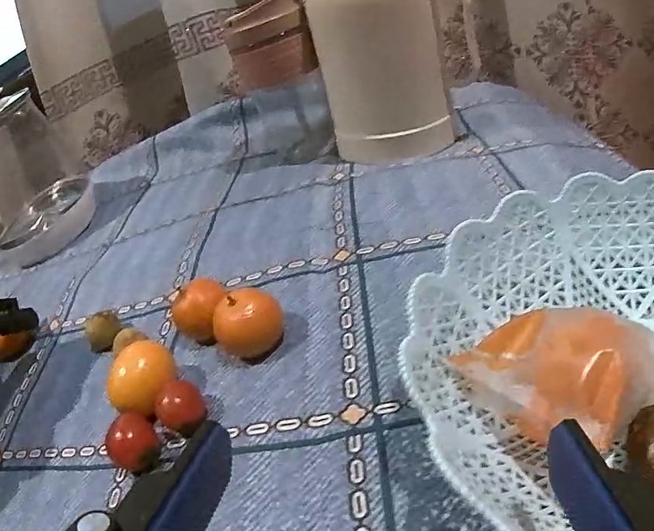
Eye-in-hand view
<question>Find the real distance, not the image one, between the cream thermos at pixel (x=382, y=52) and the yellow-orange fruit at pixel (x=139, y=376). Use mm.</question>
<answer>Around 322 mm, point to point.</answer>
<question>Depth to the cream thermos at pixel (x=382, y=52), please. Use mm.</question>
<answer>I'd estimate 386 mm.</answer>
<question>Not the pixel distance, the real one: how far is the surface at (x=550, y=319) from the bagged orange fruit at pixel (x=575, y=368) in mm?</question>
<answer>The distance is about 26 mm.</answer>
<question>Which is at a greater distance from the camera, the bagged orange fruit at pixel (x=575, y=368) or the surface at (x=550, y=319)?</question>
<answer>The surface at (x=550, y=319) is the farther one.</answer>
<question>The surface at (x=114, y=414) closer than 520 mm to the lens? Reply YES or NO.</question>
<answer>YES</answer>
